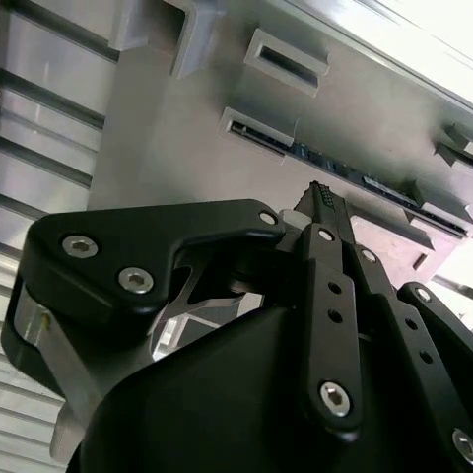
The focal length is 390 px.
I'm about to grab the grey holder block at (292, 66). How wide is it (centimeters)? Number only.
1.5
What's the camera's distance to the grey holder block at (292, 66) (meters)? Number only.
0.174
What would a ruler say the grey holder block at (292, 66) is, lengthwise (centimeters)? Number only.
3.4
